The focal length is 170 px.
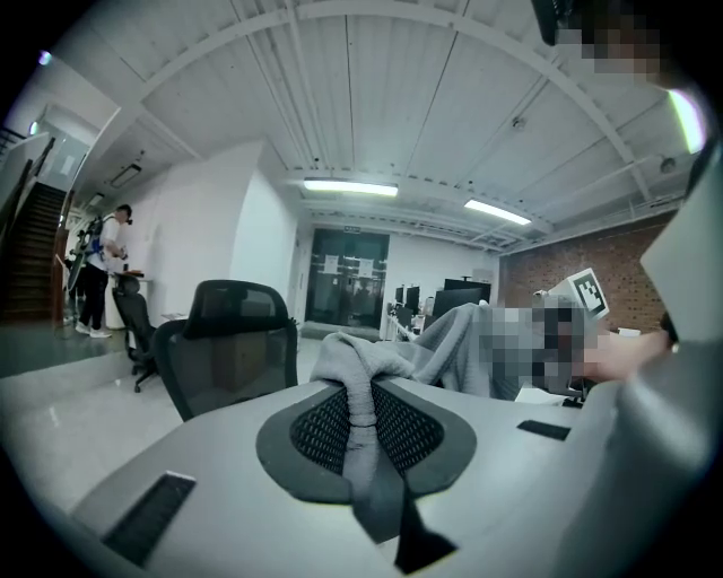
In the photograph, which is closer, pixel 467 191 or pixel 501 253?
pixel 467 191

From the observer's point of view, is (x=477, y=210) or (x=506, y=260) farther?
(x=506, y=260)

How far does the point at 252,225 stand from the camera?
171.1 cm

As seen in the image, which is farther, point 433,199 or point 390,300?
point 390,300

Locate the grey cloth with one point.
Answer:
(364, 391)

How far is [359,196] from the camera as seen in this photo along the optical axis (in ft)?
9.519

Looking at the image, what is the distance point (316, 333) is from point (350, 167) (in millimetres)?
3354

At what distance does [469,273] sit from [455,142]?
333.8cm

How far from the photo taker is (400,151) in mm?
1719

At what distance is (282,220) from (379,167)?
5.349 ft

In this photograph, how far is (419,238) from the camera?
4.012 meters

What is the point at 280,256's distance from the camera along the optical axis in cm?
252.3

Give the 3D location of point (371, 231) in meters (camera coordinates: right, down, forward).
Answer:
(0.274, -1.448, 4.080)

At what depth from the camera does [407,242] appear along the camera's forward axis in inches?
158.11

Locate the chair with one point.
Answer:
(232, 346)

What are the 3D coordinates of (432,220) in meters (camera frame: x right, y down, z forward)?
(1.397, -1.357, 3.033)

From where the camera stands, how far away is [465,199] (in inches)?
88.69

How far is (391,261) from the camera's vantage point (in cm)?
401.3

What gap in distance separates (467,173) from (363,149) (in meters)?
1.431
